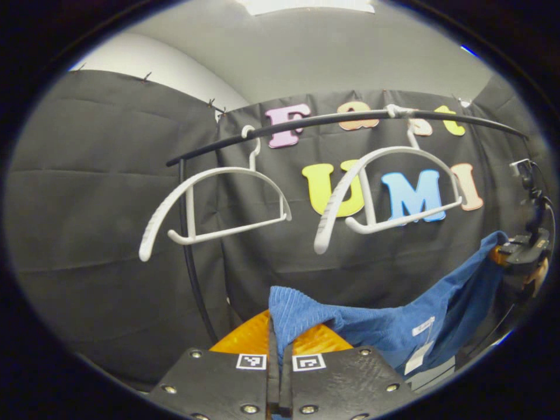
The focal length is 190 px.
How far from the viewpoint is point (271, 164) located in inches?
42.05

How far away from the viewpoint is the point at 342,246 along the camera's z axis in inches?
34.31

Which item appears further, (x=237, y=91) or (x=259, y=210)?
(x=237, y=91)

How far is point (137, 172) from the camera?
0.681 m

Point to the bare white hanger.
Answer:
(386, 192)

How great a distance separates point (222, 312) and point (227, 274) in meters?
0.265

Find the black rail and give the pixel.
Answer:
(345, 118)

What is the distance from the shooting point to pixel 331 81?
2.121 m

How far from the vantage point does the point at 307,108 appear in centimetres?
106.2

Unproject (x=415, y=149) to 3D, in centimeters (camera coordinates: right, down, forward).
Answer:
(19.8, -10.2, 20.8)

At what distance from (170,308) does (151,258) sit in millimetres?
287

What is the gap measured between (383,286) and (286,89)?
3.179m

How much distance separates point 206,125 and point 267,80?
6.282ft

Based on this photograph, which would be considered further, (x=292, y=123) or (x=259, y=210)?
(x=259, y=210)

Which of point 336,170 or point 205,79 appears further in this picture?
point 205,79

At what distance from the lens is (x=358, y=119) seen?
262 millimetres

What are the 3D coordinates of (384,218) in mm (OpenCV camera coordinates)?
(551, 48, 873)

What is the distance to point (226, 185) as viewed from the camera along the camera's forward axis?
1108mm

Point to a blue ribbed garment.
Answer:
(391, 324)

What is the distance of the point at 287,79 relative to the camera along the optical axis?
2.185 metres
